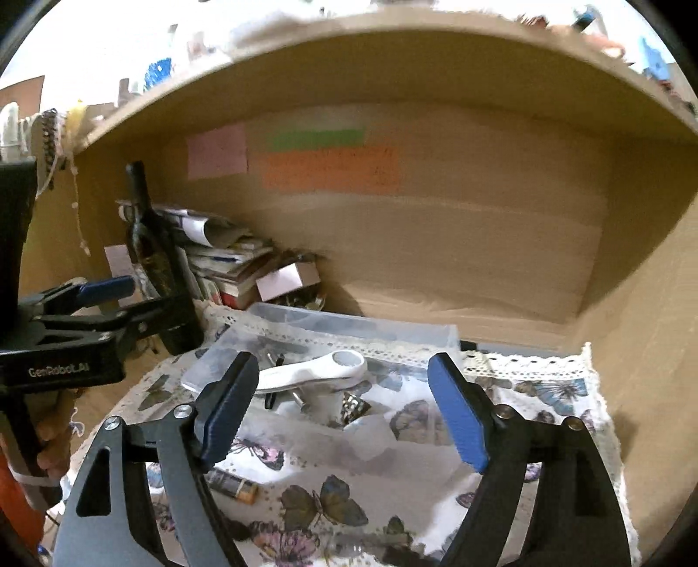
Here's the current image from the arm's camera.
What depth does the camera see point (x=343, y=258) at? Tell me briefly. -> Maybe 40.7 centimetres.
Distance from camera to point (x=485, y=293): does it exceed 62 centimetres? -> no
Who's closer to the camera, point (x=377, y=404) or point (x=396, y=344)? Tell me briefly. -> Point (x=377, y=404) is nearer.
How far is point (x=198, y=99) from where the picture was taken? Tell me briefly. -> Close to 18.9 centimetres.
